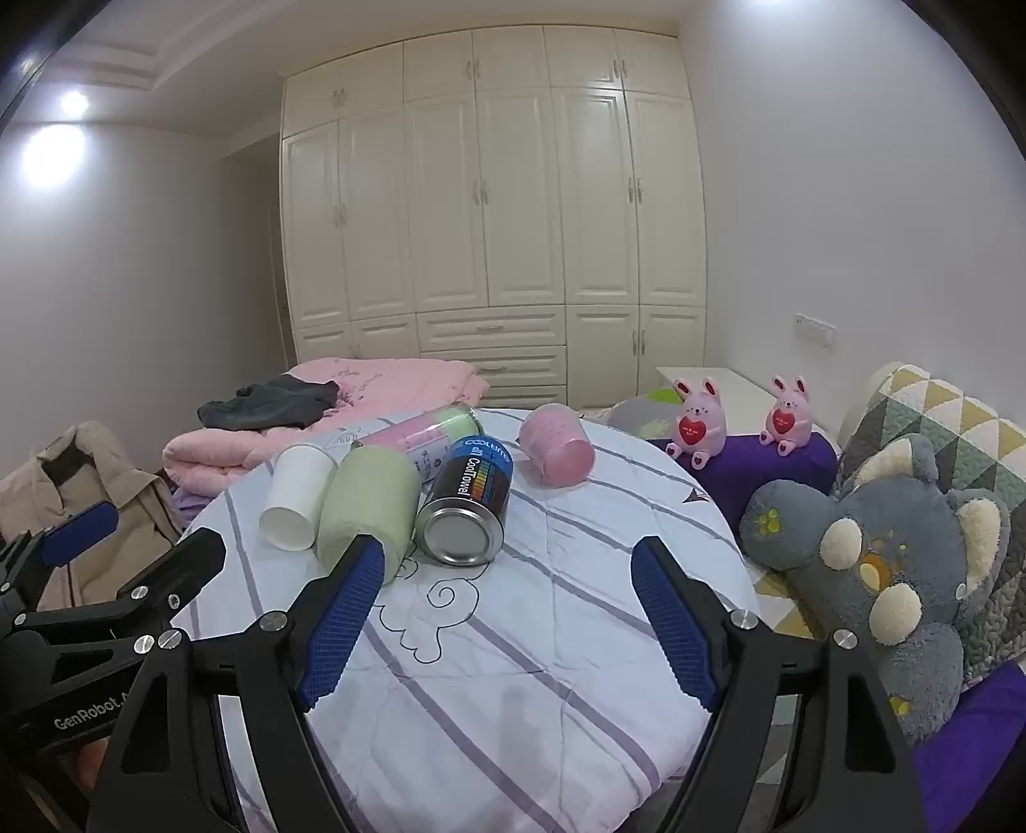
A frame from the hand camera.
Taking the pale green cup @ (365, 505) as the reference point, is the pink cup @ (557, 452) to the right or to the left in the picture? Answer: Right
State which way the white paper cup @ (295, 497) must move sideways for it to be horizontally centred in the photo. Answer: Right
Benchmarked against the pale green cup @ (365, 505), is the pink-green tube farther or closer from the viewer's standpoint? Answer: Farther
